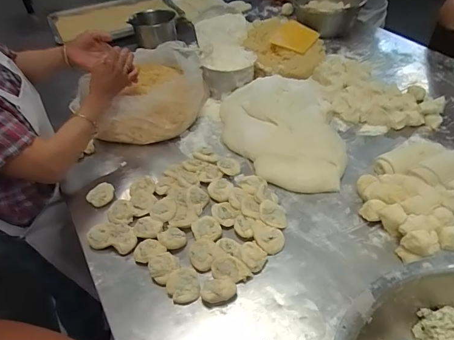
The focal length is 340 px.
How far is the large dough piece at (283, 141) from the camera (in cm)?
81.8
